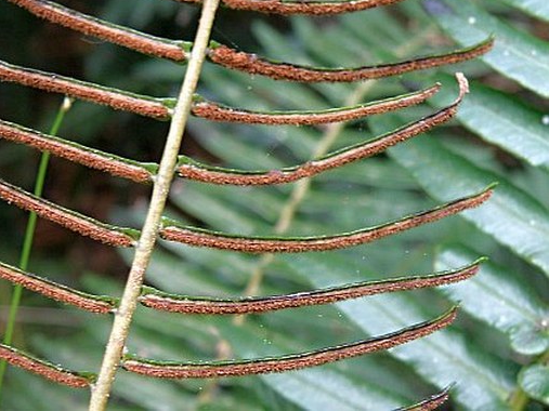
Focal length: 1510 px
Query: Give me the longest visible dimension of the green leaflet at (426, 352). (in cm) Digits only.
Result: 9.0
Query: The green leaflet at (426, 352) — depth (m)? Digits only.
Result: 0.522
